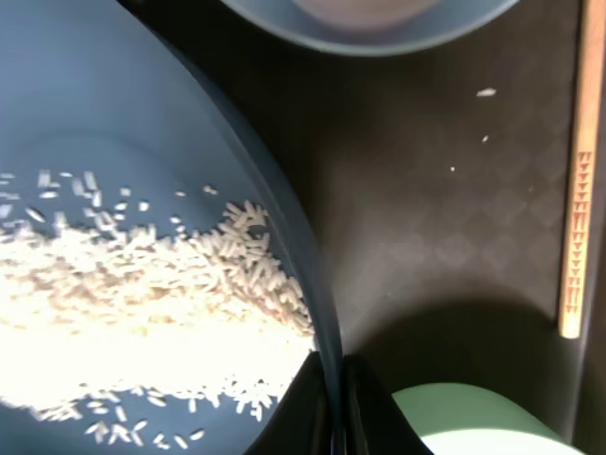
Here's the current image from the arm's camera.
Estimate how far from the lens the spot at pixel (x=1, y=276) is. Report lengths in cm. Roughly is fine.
Approx. 16 centimeters
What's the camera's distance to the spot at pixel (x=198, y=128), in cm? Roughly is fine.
Approx. 14 centimeters
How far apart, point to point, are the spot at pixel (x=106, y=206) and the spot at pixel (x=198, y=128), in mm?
Approx. 46 millimeters
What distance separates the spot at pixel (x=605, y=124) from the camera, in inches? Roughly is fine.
Approx. 5 inches
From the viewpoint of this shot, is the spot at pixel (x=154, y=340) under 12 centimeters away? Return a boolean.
False
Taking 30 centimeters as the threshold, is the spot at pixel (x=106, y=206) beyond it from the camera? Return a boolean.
False
